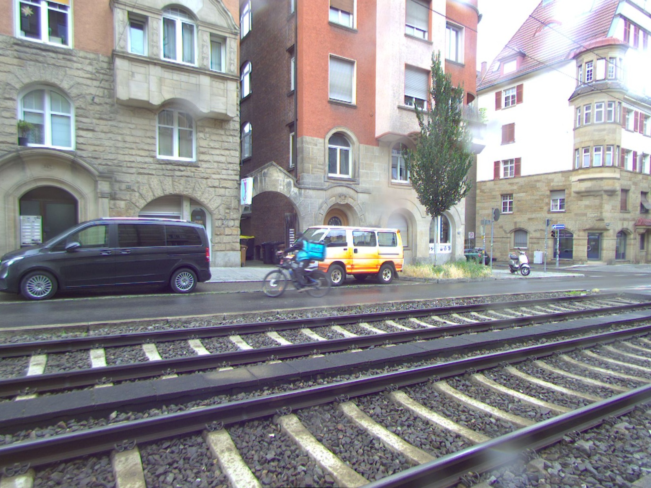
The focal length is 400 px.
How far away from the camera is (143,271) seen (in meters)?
9.93

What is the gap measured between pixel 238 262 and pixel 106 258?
25.1 feet

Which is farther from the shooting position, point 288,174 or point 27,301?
point 288,174

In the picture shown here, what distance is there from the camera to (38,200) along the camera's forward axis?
42.7 ft

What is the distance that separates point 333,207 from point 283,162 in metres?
3.18

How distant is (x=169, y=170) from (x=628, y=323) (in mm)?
14224

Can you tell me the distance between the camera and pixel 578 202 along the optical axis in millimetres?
33631

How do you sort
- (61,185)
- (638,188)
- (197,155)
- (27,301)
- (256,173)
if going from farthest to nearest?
(638,188), (256,173), (197,155), (61,185), (27,301)

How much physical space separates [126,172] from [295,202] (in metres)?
6.83

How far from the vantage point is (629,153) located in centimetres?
3494

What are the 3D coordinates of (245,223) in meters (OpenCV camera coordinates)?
(-4.77, -1.15, 23.49)

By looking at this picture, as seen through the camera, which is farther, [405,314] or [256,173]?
[256,173]

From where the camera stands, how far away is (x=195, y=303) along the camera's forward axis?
8706mm

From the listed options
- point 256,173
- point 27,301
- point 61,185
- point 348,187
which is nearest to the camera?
point 27,301

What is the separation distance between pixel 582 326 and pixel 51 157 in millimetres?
15229

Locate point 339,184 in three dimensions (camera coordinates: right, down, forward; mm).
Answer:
(639, -2703, 18915)

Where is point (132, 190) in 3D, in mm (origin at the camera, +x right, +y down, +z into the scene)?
(-6891, -1846, 14034)

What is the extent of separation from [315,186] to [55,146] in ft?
32.7

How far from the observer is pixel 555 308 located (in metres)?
10.4

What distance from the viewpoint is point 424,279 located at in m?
15.7

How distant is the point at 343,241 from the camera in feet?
44.1

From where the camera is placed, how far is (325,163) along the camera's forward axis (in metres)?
18.4

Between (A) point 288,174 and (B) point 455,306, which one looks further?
(A) point 288,174
